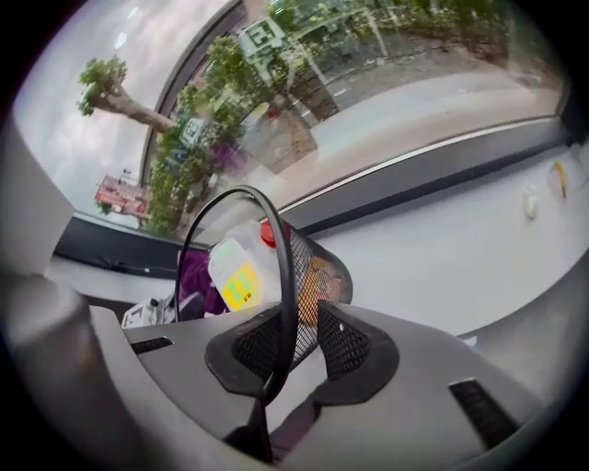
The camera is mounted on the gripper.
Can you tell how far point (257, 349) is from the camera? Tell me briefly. The distance between the lens and point (257, 349) is 6.7 cm.
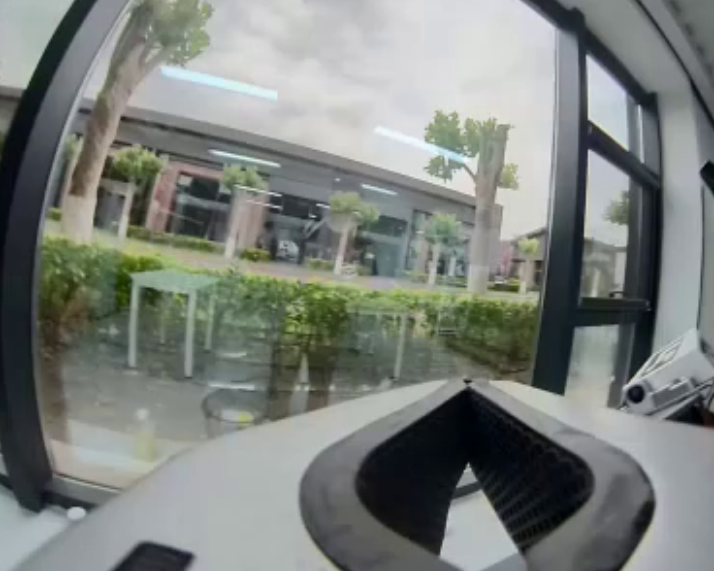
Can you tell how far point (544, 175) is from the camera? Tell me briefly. The distance between the lens and point (544, 175) is 93.1 cm.
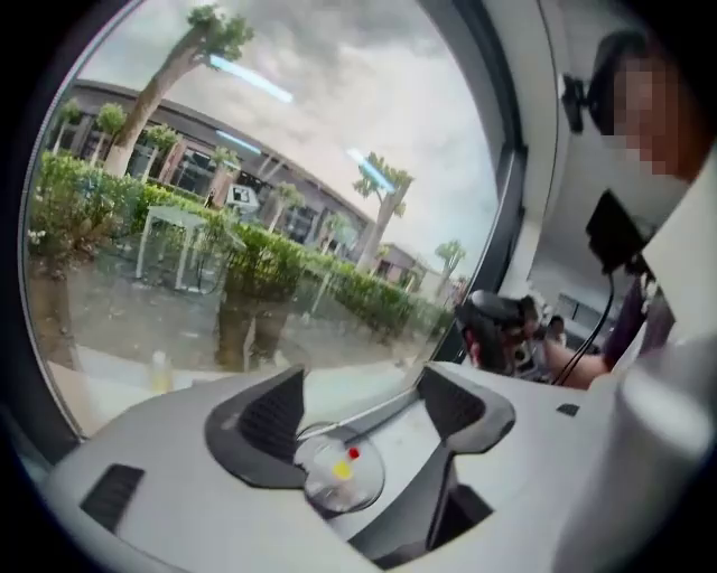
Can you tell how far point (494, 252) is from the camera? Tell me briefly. The distance between the lens and point (494, 252) is 93.5 cm.
